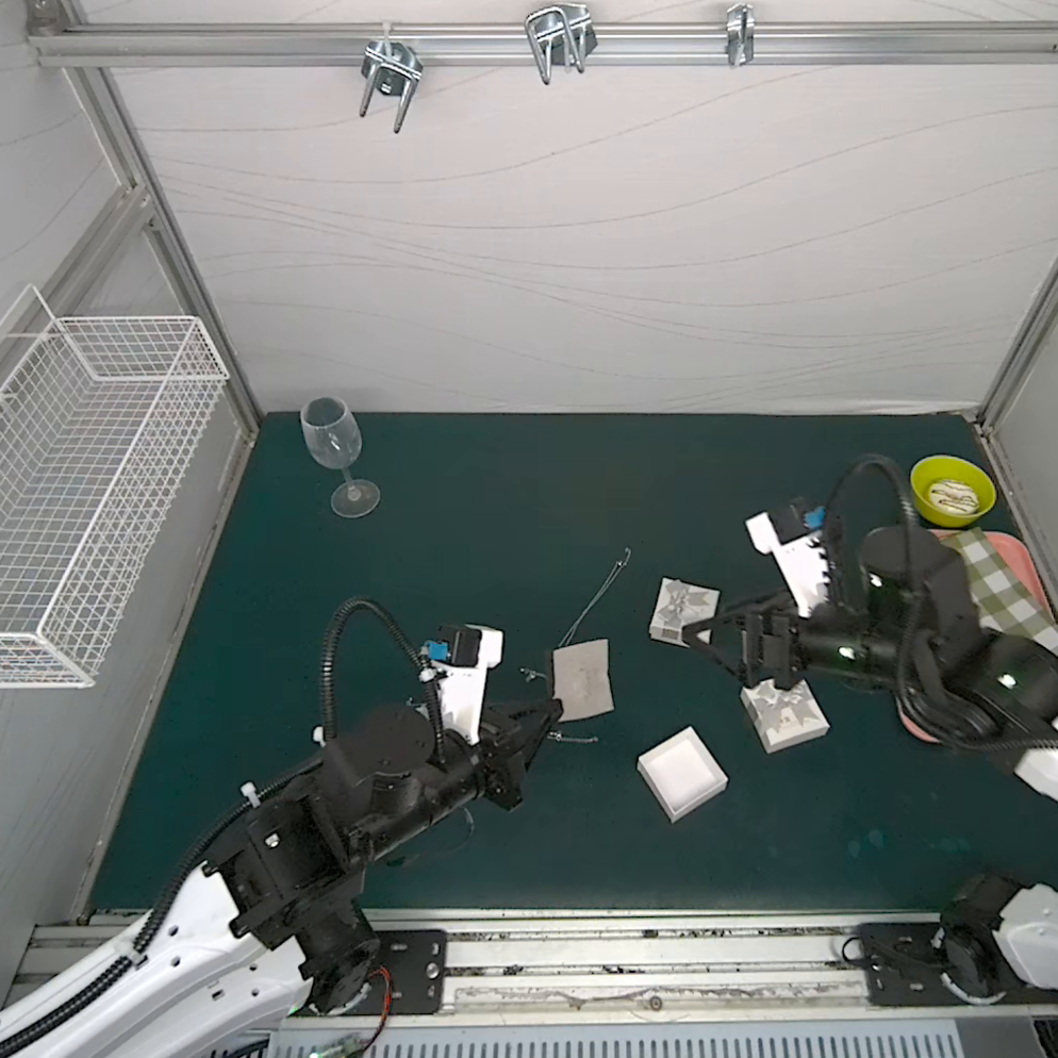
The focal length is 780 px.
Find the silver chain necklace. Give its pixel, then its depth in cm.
(581, 618), 101.2 cm
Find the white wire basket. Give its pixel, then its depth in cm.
(13, 534), 70.1 cm
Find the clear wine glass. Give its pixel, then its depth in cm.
(330, 427), 98.8 cm
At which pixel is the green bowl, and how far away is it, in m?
(948, 492), 1.107 m
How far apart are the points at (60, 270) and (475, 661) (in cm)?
62.6
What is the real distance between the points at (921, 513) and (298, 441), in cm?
85.2
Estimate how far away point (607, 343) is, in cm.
114.9
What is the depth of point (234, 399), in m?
1.20
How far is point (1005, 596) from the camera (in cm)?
102.1
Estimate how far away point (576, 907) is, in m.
0.80
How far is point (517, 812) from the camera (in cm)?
62.3
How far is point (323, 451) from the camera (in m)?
1.04
